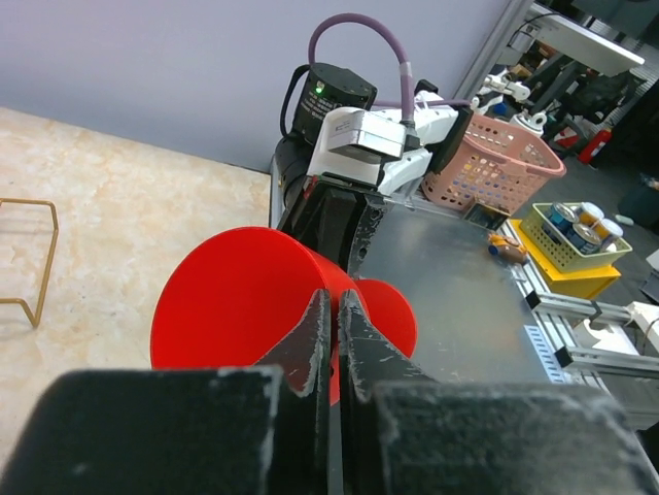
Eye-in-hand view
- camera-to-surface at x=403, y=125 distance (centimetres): 27
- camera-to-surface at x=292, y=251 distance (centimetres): 15
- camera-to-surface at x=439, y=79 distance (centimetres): 74
